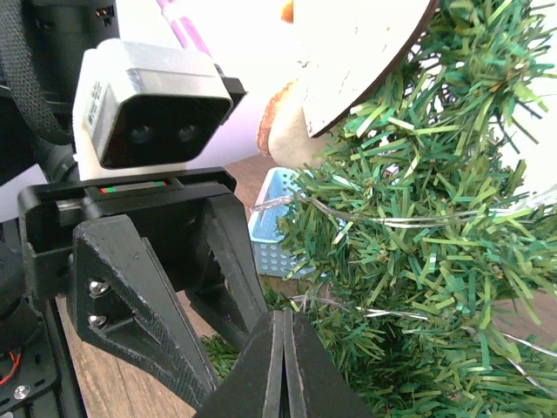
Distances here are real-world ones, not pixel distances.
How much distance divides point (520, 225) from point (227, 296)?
132 mm

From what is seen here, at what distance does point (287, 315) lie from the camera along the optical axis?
0.086m

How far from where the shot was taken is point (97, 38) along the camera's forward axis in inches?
6.48

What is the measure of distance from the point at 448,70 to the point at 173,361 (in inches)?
5.86

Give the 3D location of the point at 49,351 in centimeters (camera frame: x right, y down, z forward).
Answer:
(-28.9, 18.1, 42.6)

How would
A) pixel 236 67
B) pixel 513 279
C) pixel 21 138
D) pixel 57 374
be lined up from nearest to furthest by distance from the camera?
pixel 513 279 → pixel 21 138 → pixel 57 374 → pixel 236 67

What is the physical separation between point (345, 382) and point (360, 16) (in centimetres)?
12.0

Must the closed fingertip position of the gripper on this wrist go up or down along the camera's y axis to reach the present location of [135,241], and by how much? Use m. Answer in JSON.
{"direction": "up", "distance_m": 0.022}

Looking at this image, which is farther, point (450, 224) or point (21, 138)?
point (21, 138)

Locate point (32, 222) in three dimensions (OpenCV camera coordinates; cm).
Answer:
(-9.4, 0.5, 12.9)

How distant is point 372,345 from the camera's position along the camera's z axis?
15.4cm

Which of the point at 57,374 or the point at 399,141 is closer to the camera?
the point at 399,141

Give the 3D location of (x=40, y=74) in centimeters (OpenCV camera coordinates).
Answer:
(-11.5, -6.5, 16.3)

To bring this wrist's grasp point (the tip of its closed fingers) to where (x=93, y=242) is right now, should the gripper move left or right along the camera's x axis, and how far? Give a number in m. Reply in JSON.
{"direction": "left", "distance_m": 0.068}

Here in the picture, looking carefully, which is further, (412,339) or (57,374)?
(57,374)

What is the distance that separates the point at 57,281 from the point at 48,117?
3.48 inches

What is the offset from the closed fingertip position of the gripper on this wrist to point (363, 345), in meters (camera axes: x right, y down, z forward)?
(0.038, 0.028, 0.060)

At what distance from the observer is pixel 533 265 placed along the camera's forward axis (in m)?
0.109

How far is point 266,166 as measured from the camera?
2.700 ft

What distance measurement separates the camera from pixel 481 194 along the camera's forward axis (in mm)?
119

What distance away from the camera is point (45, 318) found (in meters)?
0.470

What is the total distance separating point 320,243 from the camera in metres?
0.169

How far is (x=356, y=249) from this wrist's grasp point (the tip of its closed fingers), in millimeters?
62

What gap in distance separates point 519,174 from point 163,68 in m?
0.193

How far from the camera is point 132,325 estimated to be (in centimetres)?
15.2

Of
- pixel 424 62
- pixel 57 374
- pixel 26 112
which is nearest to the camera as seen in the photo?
pixel 424 62

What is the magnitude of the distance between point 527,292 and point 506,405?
2.59 inches
